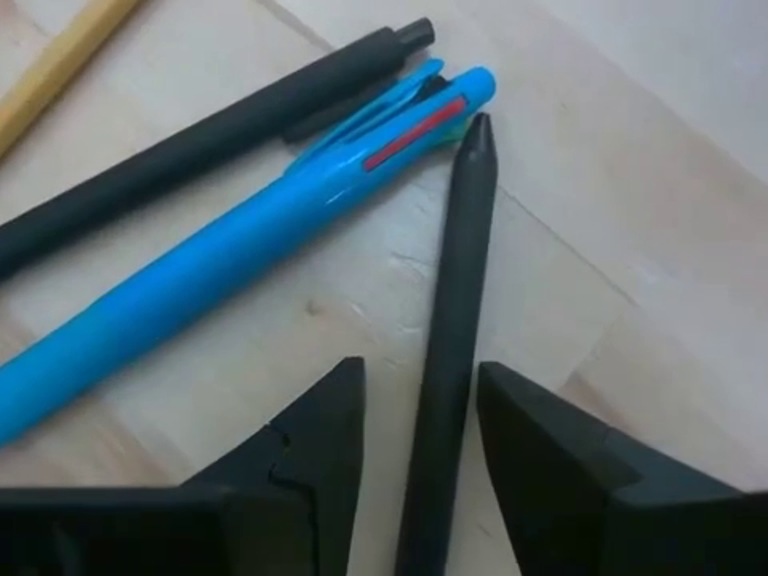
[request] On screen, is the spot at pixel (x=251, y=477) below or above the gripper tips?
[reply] The spot at pixel (x=251, y=477) appears below the gripper tips in the picture.
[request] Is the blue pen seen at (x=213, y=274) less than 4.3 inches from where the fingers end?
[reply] Yes.
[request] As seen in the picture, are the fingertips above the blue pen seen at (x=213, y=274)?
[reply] No.
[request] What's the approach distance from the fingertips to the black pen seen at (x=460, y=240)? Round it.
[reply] In the pointing direction, the distance still to close between the jaws and the black pen seen at (x=460, y=240) is 1 centimeter.
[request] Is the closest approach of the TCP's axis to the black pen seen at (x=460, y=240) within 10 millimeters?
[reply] No.
